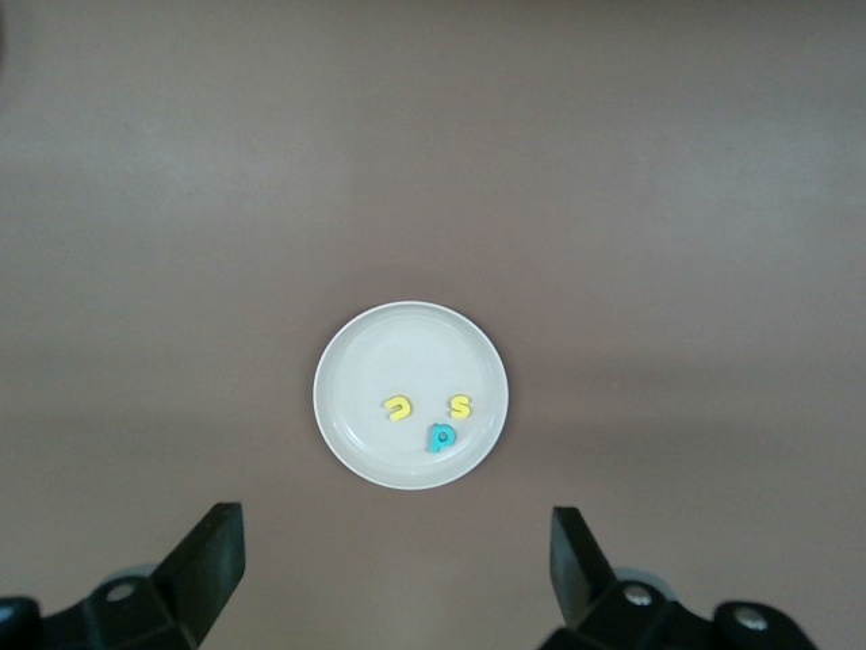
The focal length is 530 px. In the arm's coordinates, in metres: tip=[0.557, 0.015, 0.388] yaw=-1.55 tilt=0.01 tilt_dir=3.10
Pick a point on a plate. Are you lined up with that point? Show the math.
Plate: at (410, 386)
Where the gripper would land: (422, 339)
Gap right in the image ≈ -0.013 m
Gap up in the image ≈ -0.051 m
Image right, in the arm's axes = (cos(yaw), sin(yaw)) = (cos(-1.55), sin(-1.55)) = (0.021, -1.000)
Image up, in the arm's axes = (-sin(yaw), cos(yaw)) = (1.000, 0.021)
Move = gap right × image right + gap up × image up = -0.013 × (0.021, -1.000) + (-0.051) × (1.000, 0.021) = (-0.051, 0.012) m
Target = tip + move = (0.557, 0.015) + (-0.051, 0.012) = (0.506, 0.027) m
Distance to move = √((-0.051)² + 0.012²) = 0.052 m
Lined up (within 0.02 m)? 0.052 ≥ 0.02, so no
